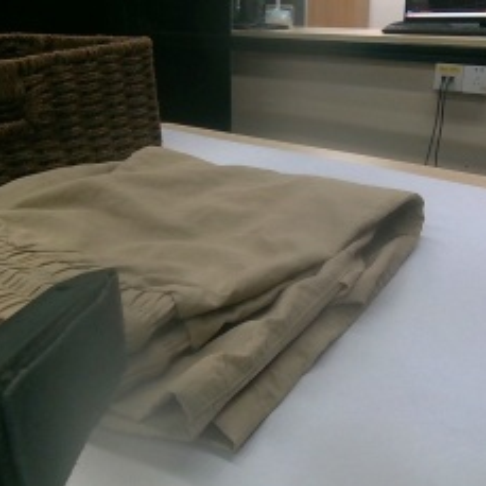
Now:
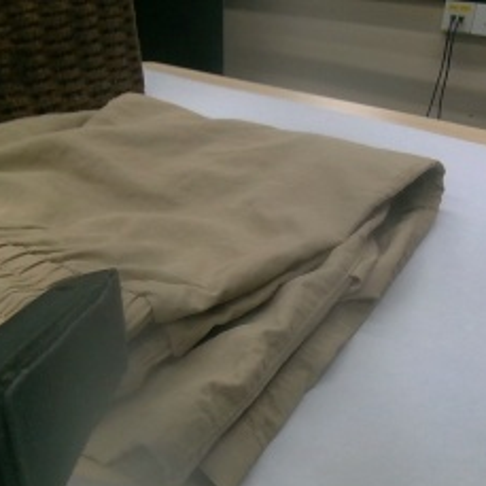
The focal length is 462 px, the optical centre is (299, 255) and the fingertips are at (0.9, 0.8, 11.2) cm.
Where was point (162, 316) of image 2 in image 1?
[184, 310]
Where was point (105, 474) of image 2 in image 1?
[138, 428]
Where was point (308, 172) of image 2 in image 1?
[305, 205]
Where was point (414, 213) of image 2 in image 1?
[398, 238]
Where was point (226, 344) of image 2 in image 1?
[235, 335]
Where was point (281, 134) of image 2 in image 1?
[281, 177]
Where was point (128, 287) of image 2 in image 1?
[156, 288]
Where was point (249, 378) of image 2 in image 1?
[254, 353]
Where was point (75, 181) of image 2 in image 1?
[106, 216]
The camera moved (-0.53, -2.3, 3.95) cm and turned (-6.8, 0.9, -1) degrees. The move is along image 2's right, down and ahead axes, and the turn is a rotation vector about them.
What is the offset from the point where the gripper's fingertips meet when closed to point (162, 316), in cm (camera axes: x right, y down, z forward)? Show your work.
Match in image 1: (184, 310)
Lens distortion: small
Without the rotation = (184, 310) rotated by (6.8, -0.9, 1) degrees = (177, 253)
Disparity in y = 253 - 316 = -63 px
Pixels from centre = 253 - 255 = -2 px
Depth = (focal length * move down - pixels from centre * move ahead) / disparity = (462 * (-2.3) - (-2) * 3.95) / (-63) = (-1062.6 - (-7.9)) / (-63) = -1054.7 / (-63) = 16.7 cm
Right of the camera = (x - centre x) * depth / focal length = (162 - 299) * 16.7 / 462 = -5.0 cm
Down from the camera = (y - centre y) * depth / focal length = (316 - 255) * 16.7 / 462 = 2.2 cm
Offset = (right, down, depth) - fingertips = (-5.0, 2.2, 16.7) - (0.9, 0.8, 11.2) = (-5.9, 1.4, 5.5) cm
Would the fingertips close on that exact spot? no
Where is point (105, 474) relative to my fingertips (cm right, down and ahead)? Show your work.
Match in image 1: (138, 428)
Lens distortion: small
Without the rotation = (138, 428) rotated by (6.8, -0.9, 1) degrees = (133, 366)
Disparity in y = 366 - 474 = -108 px
Pixels from centre = 366 - 255 = 111 px
Depth = (focal length * move down - pixels from centre * move ahead) / disparity = (462 * (-2.3) - 111 * 3.95) / (-108) = (-1062.6 - 438.45) / (-108) = -1501.05 / (-108) = 13.9 cm
Right of the camera = (x - centre x) * depth / focal length = (105 - 299) * 13.9 / 462 = -5.8 cm
Down from the camera = (y - centre y) * depth / focal length = (474 - 255) * 13.9 / 462 = 6.6 cm
Offset = (right, down, depth) - fingertips = (-5.8, 6.6, 13.9) - (0.9, 0.8, 11.2) = (-6.7, 5.8, 2.7) cm
Would the fingertips close on that exact spot? no
